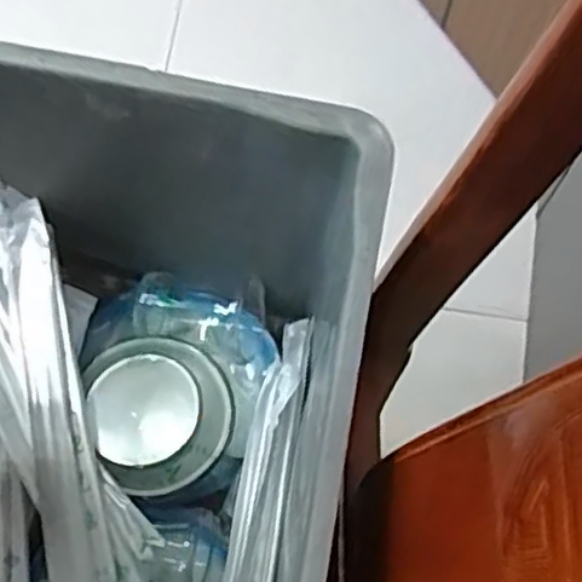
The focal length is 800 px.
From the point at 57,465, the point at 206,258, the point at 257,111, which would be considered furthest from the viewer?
the point at 206,258

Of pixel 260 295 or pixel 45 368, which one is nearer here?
pixel 45 368

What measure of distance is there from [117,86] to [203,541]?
28.1 cm

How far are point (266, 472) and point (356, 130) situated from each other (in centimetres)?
22.1

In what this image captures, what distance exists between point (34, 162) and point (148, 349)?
132mm

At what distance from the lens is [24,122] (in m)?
0.456

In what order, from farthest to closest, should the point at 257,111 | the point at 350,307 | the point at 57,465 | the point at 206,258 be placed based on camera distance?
the point at 206,258, the point at 57,465, the point at 257,111, the point at 350,307

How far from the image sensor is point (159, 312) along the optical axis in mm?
564

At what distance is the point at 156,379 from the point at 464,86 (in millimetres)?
950

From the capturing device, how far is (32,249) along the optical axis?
51.5 centimetres

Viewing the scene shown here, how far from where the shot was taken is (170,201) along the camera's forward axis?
50.0 cm

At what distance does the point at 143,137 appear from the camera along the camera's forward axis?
1.458 feet

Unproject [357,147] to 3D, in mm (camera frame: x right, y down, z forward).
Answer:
(31, -67, 410)

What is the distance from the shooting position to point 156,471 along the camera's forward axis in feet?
1.602

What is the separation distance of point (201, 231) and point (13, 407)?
0.160 metres

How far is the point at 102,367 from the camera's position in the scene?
525mm

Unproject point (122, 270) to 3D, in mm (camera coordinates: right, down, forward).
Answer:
(-124, -13, 598)

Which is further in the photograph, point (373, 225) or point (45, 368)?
point (45, 368)

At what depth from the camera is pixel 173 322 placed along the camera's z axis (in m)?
0.561

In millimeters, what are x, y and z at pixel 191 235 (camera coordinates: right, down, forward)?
(-65, -33, 528)

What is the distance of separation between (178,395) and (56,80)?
0.720 ft

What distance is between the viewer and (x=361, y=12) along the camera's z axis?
1.358 metres

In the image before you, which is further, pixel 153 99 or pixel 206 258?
pixel 206 258
